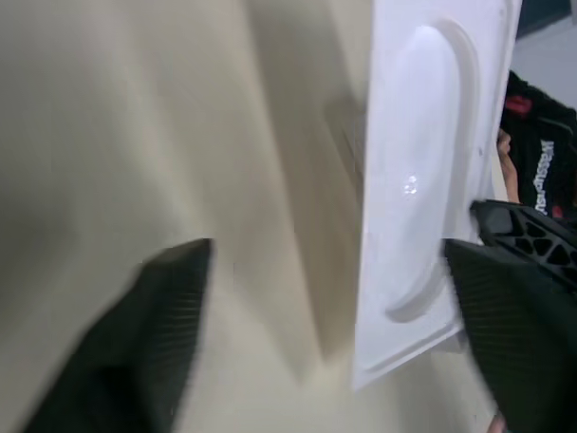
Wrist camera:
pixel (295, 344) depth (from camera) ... 15.9 centimeters
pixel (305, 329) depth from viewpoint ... 16.5 centimeters
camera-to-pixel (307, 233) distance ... 17.8 centimeters
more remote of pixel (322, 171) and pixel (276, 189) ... Pixel (322, 171)
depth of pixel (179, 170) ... 12.9 centimeters
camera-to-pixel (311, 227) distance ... 18.1 centimeters
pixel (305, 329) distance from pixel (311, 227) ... 4.8 centimeters
